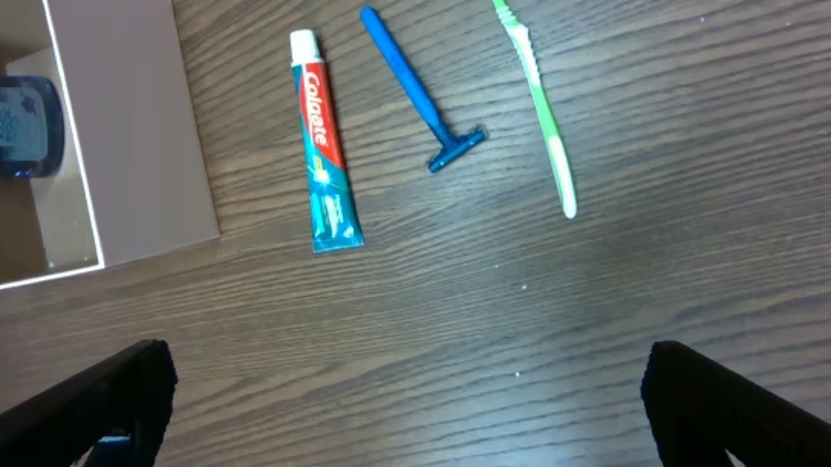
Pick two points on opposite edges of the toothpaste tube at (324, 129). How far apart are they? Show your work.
Actual size ≈ 14.4 cm
Edge pixels: (313, 31), (339, 248)
Apparent size = √((339 − 313)² + (248 − 31)²) = 219 px
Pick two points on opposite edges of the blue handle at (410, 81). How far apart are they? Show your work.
Actual size ≈ 9.5 cm
Edge pixels: (362, 7), (442, 131)
Apparent size = √((442 − 362)² + (131 − 7)²) = 148 px
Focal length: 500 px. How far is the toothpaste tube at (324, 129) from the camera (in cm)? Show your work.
Distance = focal length × actual size ÷ apparent size = 500 × 14.4 ÷ 219 = 32.9 cm
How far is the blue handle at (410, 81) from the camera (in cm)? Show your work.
Distance = focal length × actual size ÷ apparent size = 500 × 9.5 ÷ 148 = 32.1 cm
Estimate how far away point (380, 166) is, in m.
0.334
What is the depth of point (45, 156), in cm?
39.7
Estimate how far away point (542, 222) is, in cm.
30.5
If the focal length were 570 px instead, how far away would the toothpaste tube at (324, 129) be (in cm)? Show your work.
Distance = focal length × actual size ÷ apparent size = 570 × 14.4 ÷ 219 = 37.5 cm
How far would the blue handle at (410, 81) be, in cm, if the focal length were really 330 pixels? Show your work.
Distance = focal length × actual size ÷ apparent size = 330 × 9.5 ÷ 148 = 21.2 cm
